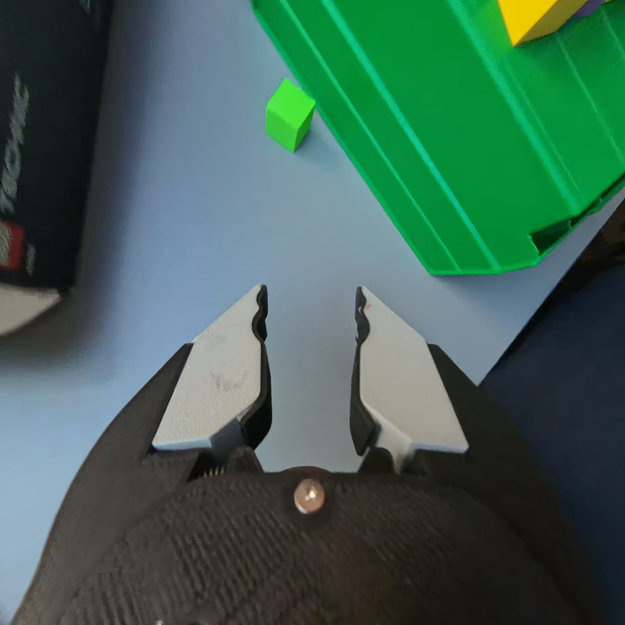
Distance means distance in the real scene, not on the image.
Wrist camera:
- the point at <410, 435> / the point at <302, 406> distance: 145 millimetres.
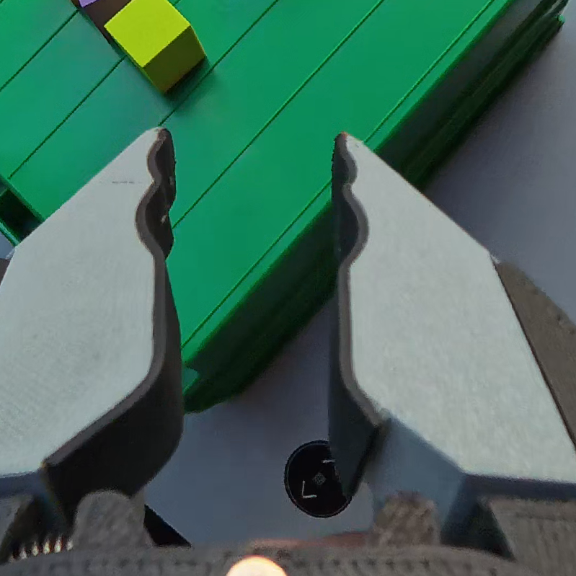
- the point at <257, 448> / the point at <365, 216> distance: 232 millimetres.
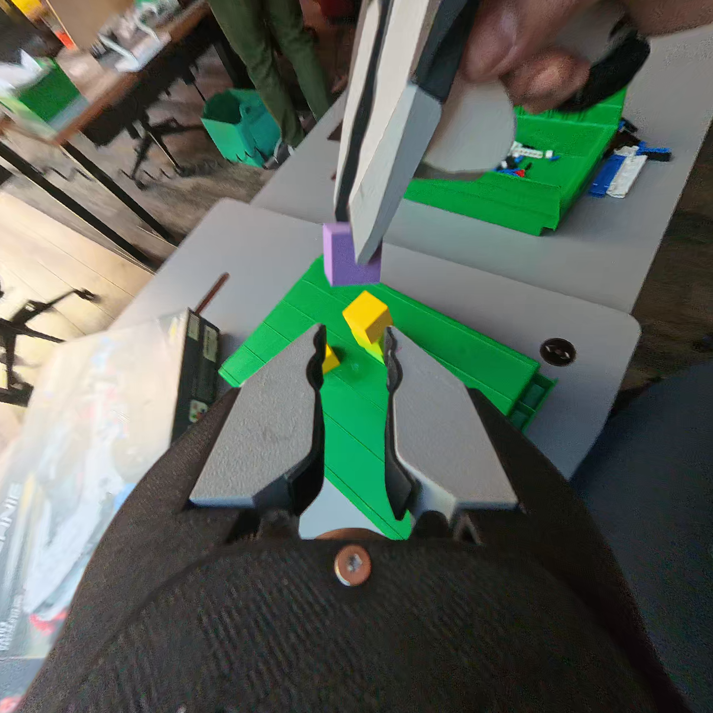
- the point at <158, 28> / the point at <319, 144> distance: 1287 millimetres.
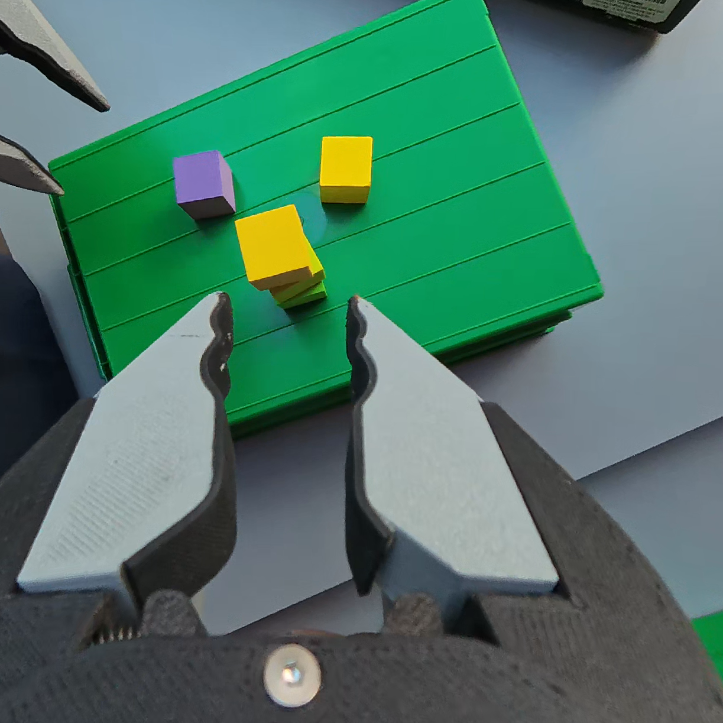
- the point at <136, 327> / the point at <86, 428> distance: 195 millimetres.
